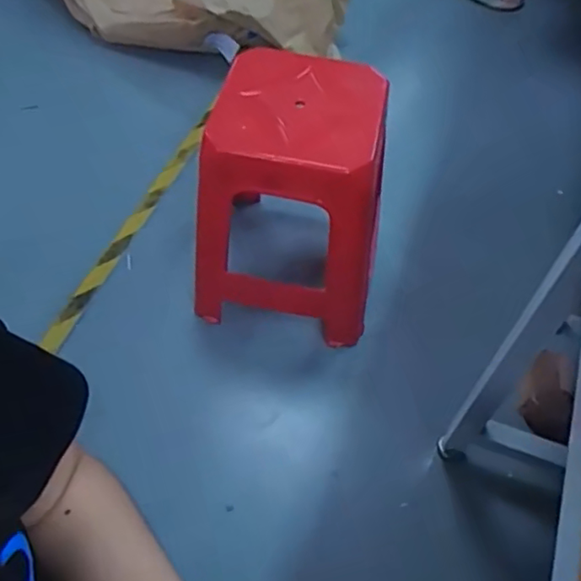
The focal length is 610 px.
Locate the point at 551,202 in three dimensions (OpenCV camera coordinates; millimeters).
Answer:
(708, -238, 1656)

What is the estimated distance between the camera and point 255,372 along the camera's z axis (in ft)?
4.243

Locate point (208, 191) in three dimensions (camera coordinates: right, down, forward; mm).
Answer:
(-152, -184, 1136)

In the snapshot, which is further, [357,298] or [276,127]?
[357,298]

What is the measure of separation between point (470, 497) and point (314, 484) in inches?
11.54

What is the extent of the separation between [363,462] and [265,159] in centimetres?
63.0

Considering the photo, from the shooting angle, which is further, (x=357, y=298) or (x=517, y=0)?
(x=517, y=0)

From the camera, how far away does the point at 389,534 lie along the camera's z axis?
1125 millimetres

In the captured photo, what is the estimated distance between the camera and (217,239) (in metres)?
1.225

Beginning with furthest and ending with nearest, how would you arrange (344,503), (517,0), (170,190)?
(517,0), (170,190), (344,503)

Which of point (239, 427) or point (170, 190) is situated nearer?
point (239, 427)

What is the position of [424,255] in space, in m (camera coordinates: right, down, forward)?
(0.408, -0.108, 1.859)

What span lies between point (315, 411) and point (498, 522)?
404mm

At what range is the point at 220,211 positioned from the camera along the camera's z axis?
1.168 meters

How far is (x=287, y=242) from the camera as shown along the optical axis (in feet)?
4.787

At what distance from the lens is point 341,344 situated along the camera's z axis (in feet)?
4.407

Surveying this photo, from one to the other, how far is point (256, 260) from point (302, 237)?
0.400 feet

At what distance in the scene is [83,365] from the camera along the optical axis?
1.330 meters

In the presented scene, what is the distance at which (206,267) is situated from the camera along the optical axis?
127.5cm

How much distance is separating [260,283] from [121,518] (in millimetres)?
893

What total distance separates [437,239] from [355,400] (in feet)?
2.367

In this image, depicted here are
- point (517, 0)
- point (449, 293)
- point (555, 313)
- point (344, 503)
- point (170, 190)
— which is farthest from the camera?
point (517, 0)

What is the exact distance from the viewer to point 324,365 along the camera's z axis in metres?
1.341
